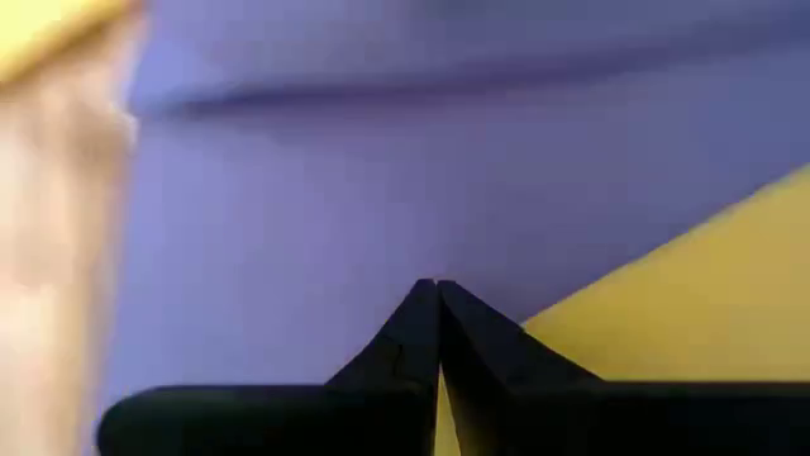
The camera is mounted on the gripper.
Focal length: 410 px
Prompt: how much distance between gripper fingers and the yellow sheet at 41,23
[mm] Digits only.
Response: 276

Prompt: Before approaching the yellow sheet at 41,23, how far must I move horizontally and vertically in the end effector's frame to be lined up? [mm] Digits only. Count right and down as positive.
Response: (-213, -84)

